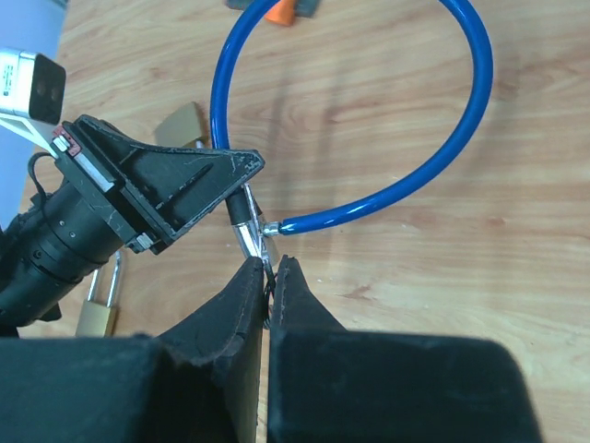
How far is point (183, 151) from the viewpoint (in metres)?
0.265

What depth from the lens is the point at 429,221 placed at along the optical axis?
30.0 centimetres

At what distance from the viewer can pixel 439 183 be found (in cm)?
30.2

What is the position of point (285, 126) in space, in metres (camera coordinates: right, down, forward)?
(-0.010, -0.093, 0.387)

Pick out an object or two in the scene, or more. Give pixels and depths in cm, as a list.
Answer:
- silver key (251, 204): 28.2 cm

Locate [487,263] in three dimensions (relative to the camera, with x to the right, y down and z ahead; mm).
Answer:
(131, 29, 274)

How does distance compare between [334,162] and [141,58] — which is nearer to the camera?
[334,162]

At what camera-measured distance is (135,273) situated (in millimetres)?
451

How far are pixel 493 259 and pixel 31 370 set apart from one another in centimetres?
28.8

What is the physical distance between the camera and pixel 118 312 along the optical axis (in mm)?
451

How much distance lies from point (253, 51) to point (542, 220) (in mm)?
326

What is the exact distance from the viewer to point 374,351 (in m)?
0.034

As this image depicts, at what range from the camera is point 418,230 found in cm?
30.2

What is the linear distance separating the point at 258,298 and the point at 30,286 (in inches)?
8.73

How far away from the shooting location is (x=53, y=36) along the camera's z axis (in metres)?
0.749

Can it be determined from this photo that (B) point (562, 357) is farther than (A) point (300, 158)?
No

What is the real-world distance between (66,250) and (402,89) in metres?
0.284

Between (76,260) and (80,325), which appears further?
(80,325)
